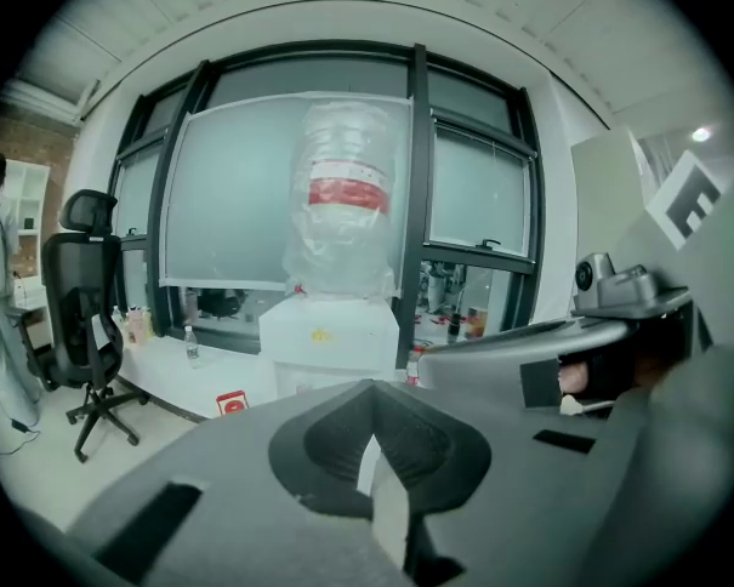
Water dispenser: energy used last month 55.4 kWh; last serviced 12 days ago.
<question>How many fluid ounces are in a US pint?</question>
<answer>There are 16 US fluid ounces in a US pint.</answer>
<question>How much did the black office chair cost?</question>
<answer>I can't tell the chair's price from the photo.</answer>
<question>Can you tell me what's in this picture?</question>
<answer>A fisheye view of a room shows a large plastic-wrapped water bottle on a white dispenser in front of dark-framed windows, with a black office chair to the left and grey gripper parts in the foreground.</answer>
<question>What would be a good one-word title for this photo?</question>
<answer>Workspace</answer>
<question>What's the depth to the dispenser seen at (x=329, y=341)? Use meters. A rough figure will do.</question>
<answer>It's 0.36 meters away.</answer>
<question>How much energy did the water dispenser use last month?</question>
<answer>It used 55.4 kWh last month.</answer>
<question>Range to pixel (x=317, y=244)? Use meters. A rough figure will do.</question>
<answer>0.36 meters.</answer>
